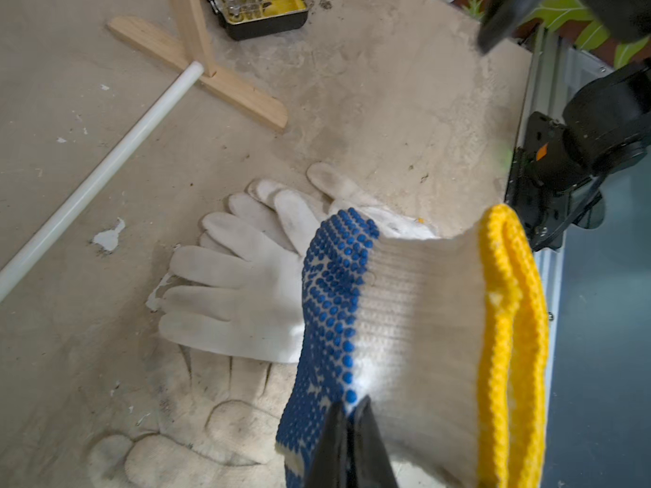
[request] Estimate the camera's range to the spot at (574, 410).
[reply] 32.7 centimeters
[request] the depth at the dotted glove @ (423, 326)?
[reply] 9.0 centimeters
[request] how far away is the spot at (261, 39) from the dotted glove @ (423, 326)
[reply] 44.2 centimeters
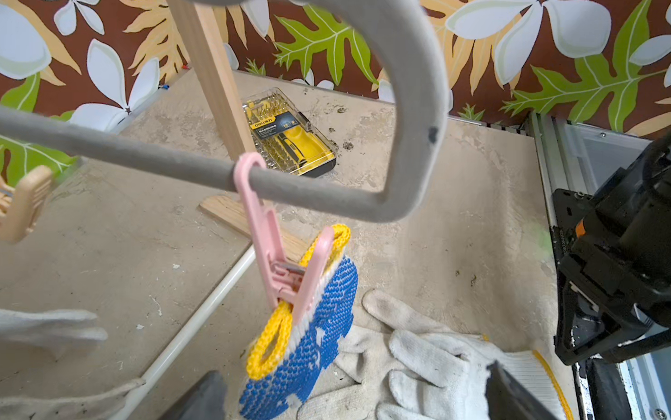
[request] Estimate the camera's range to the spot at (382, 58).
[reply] 6.3 centimeters
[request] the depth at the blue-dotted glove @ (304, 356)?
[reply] 18.4 centimeters
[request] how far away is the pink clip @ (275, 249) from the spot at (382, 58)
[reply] 8.2 centimeters
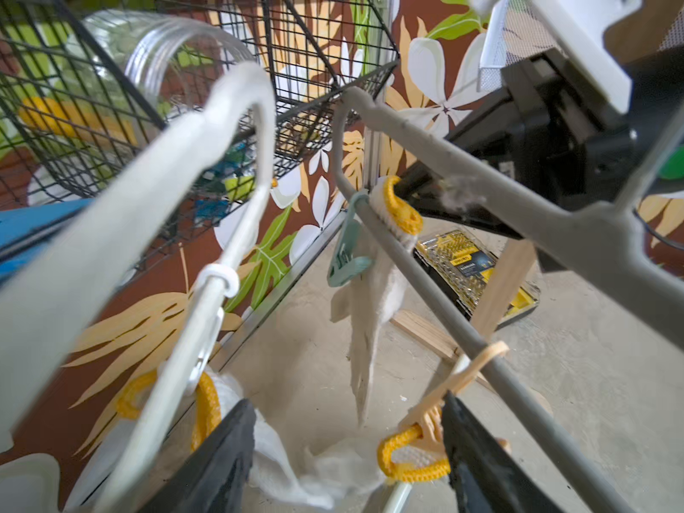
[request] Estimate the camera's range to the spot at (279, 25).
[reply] 33.8 centimeters
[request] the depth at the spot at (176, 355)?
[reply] 9.2 centimeters
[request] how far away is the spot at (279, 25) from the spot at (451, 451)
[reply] 41.4 centimeters
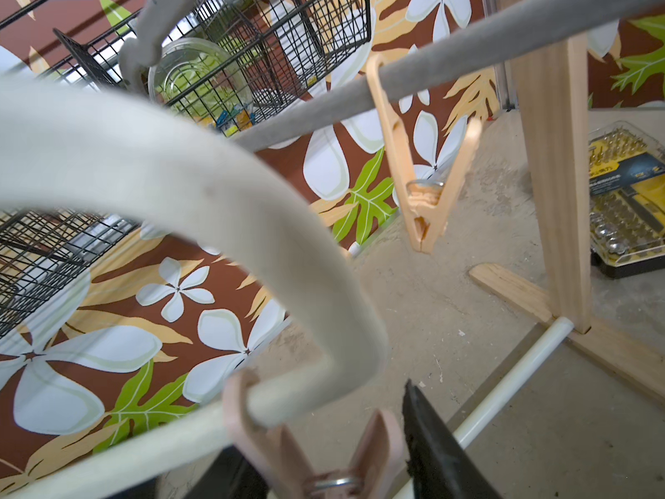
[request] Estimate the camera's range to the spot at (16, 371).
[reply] 37.0 centimeters
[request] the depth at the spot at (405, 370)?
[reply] 32.9 centimeters
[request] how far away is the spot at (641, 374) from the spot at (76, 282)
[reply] 59.1 centimeters
